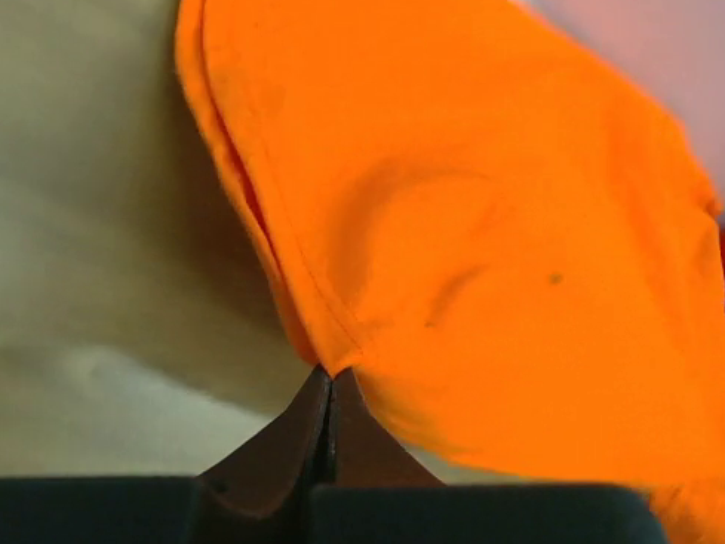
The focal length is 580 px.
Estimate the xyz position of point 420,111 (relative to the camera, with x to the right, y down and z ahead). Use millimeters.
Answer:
(32, -90, 332)

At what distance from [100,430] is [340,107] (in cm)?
18.7

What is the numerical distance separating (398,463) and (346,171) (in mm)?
222

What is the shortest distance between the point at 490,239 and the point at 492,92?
9.6 cm

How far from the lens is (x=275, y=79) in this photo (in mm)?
271

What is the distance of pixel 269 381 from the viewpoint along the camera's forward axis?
0.284 meters

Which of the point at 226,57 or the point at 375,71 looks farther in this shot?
the point at 375,71

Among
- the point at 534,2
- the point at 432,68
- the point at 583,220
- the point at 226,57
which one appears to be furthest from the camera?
the point at 534,2

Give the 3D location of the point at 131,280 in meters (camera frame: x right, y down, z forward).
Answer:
(-0.097, 0.004, 0.242)

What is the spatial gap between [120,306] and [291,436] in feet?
0.560

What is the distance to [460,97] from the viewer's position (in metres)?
0.355

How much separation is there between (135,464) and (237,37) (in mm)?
191

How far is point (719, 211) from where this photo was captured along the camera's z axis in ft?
2.214

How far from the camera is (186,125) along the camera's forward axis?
0.851ft

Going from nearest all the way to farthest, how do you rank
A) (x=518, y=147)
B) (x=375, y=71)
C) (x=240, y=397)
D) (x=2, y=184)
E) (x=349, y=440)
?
(x=349, y=440), (x=2, y=184), (x=240, y=397), (x=375, y=71), (x=518, y=147)

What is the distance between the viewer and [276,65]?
27.3 centimetres

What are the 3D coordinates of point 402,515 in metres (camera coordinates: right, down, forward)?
(0.002, 0.014, 0.032)

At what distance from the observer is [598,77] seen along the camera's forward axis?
0.451 meters

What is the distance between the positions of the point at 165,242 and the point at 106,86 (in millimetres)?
67

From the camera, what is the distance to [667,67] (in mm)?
489

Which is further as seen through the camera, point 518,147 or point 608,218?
point 608,218

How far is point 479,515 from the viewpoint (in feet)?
0.104

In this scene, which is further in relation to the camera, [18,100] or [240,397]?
[240,397]
